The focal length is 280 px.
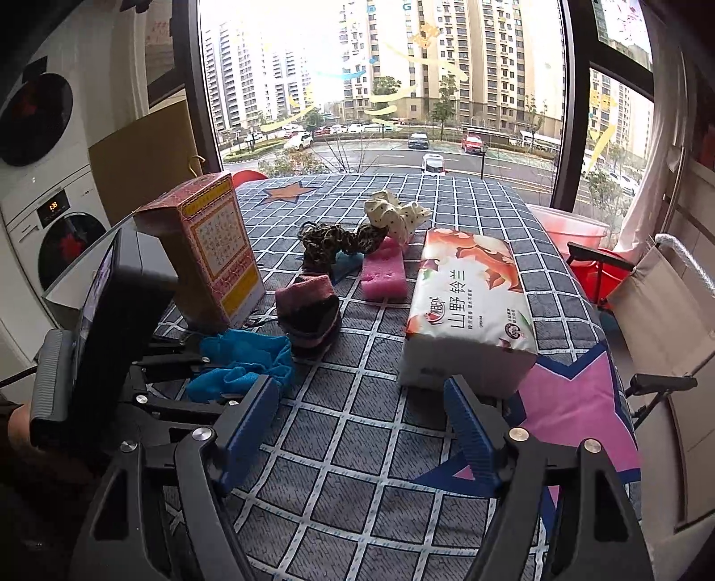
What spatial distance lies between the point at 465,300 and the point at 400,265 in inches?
4.55

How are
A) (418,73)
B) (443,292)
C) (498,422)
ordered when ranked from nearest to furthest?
(498,422)
(443,292)
(418,73)

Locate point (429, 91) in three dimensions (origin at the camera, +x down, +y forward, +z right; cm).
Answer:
(-95.8, 93.3, 31.4)

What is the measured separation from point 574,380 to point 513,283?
105 millimetres

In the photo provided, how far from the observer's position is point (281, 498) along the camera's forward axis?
14.6 centimetres

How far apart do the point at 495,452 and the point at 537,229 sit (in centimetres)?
43.7

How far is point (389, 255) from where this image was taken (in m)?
0.313

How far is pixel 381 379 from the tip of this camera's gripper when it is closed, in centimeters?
9.2

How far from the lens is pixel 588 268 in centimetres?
66.5

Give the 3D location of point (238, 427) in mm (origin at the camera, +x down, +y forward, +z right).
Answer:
(41, 80, -40)

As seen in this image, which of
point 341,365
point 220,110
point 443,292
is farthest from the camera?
point 220,110

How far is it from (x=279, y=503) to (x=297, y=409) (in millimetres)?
76

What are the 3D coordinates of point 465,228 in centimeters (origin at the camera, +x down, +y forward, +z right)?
(-12.3, 40.5, 16.9)

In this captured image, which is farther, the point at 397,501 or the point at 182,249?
the point at 182,249

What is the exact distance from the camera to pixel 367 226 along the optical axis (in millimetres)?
333

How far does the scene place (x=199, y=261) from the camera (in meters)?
0.206

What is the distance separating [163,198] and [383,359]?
24.8 cm

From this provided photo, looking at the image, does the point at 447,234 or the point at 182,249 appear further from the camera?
the point at 447,234

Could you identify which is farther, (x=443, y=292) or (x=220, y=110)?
(x=220, y=110)

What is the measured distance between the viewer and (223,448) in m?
0.068

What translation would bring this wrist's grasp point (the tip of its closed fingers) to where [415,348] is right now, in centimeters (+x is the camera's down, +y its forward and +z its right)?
(-0.8, 4.9, 3.6)

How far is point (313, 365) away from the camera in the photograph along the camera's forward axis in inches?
9.15

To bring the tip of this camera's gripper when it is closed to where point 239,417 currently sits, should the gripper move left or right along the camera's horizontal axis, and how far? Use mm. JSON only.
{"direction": "left", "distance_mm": 43}

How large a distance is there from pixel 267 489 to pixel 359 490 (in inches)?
2.46

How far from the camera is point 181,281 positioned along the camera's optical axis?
0.740 ft

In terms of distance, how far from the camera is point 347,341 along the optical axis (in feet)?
0.817

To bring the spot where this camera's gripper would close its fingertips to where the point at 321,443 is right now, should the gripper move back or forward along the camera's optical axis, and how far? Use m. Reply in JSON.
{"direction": "forward", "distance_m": 0.049}
